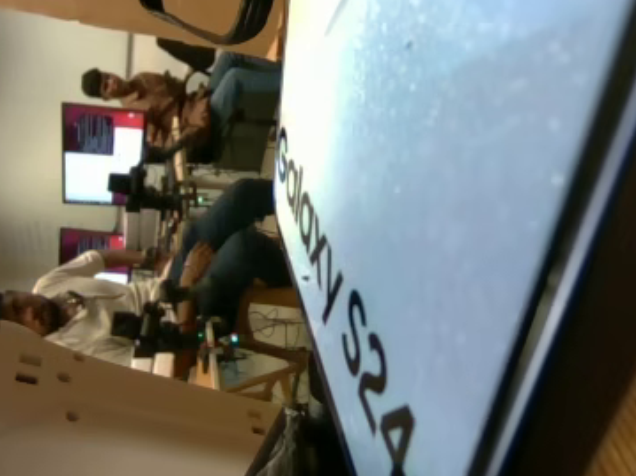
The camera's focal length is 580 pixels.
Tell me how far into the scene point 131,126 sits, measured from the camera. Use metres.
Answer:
3.29
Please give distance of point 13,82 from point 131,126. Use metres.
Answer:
0.88
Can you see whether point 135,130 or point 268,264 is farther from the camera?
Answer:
point 135,130
